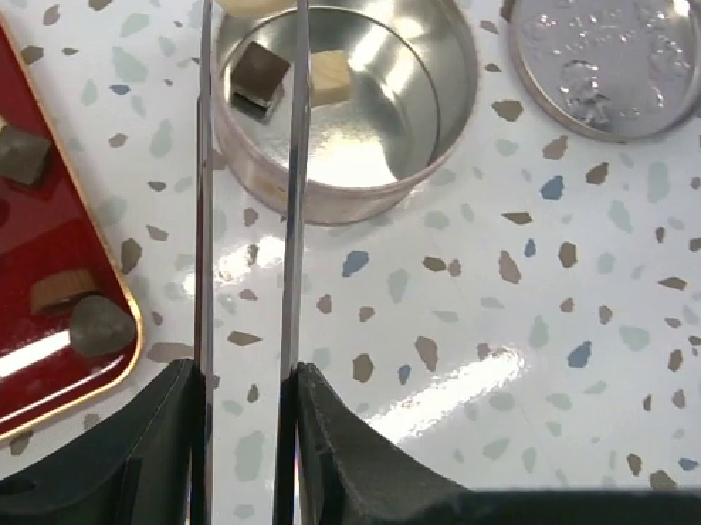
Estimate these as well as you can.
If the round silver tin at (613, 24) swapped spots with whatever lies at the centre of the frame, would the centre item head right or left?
right
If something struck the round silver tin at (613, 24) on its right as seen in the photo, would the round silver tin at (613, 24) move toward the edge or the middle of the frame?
the middle
